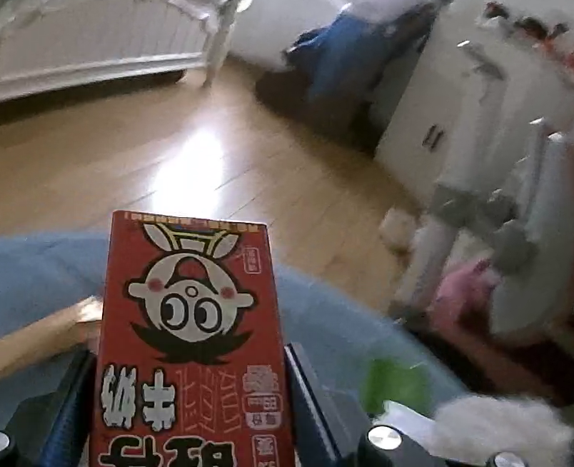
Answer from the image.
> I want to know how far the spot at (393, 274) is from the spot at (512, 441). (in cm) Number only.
163.3
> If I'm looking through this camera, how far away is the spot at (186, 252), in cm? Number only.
12.2
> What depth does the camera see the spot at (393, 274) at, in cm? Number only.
171.6
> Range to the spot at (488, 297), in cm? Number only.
83.8
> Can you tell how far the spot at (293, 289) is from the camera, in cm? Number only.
35.6
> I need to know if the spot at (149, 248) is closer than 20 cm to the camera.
Yes
